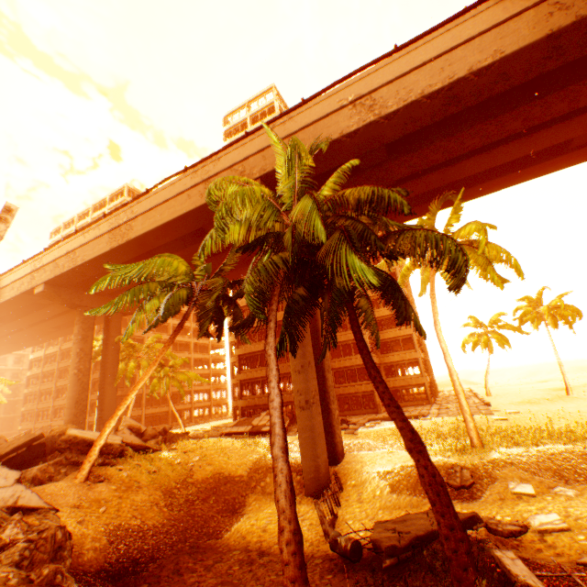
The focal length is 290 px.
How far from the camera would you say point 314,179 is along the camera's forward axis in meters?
19.8

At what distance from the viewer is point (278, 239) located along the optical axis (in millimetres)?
10242

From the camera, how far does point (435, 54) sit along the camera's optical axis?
13.6 meters

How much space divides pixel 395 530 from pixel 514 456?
29.9 feet

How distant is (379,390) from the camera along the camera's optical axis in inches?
308

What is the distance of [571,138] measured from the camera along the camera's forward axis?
18094mm

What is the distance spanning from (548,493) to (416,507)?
16.9 feet

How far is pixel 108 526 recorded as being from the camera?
10.8 meters

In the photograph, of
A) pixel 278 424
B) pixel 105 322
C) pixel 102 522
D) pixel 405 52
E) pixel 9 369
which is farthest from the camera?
pixel 9 369

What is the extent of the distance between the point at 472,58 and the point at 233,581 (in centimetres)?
2177

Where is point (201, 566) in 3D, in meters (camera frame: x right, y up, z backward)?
(-3.13, -9.26, -9.96)

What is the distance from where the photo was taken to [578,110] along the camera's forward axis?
633 inches

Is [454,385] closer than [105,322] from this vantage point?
Yes

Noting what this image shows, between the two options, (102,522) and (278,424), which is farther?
(102,522)

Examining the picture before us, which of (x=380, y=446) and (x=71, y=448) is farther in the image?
(x=380, y=446)

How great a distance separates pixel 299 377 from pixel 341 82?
16.6 metres

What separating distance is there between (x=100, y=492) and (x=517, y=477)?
18.1 m

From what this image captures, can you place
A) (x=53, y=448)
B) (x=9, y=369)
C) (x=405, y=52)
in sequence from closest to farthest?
1. (x=405, y=52)
2. (x=53, y=448)
3. (x=9, y=369)

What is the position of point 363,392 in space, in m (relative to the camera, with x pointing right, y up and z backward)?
(7.99, -11.22, -33.41)

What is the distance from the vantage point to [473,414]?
24312 mm

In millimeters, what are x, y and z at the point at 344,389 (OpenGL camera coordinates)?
(5956, -11215, -34344)

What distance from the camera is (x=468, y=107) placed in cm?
1465

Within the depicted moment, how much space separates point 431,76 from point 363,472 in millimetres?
20446
